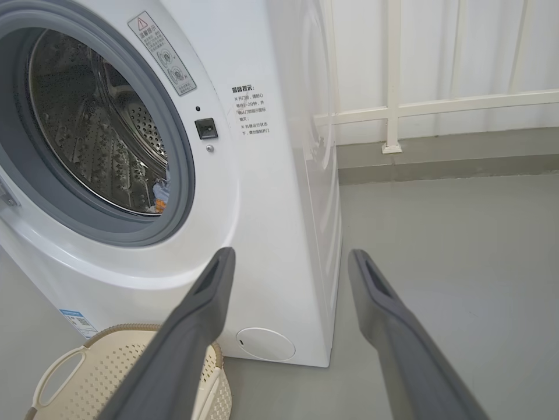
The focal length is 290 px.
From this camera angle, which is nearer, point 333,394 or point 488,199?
point 333,394

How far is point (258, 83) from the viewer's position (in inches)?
9.92

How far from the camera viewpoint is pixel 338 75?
0.910 metres

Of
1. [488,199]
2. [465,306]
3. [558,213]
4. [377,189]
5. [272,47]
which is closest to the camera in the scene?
[272,47]

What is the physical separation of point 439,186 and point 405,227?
265mm

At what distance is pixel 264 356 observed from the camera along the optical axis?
49.7 centimetres

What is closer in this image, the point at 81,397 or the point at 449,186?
the point at 81,397

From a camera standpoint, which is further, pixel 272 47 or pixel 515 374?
pixel 515 374

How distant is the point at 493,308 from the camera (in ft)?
1.733

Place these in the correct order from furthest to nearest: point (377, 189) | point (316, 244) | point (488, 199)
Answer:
point (377, 189), point (488, 199), point (316, 244)

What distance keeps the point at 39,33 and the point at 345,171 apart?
81.8 cm

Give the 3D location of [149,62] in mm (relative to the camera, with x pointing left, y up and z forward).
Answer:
(129, 146, 280)

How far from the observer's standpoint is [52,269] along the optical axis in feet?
1.646

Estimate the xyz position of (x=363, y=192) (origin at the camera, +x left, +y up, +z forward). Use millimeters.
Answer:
(-298, 60, 1000)

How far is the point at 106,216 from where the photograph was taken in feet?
1.546

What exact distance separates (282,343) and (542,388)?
393 millimetres

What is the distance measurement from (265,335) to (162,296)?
181 mm

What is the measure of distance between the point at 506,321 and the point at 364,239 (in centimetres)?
35.8

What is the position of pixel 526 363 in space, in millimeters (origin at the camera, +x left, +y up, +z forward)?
(-393, -244, 430)

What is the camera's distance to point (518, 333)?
0.474 m

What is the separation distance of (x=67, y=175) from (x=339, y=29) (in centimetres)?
81.4

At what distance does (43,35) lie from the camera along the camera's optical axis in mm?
365

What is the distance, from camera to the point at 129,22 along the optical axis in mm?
262
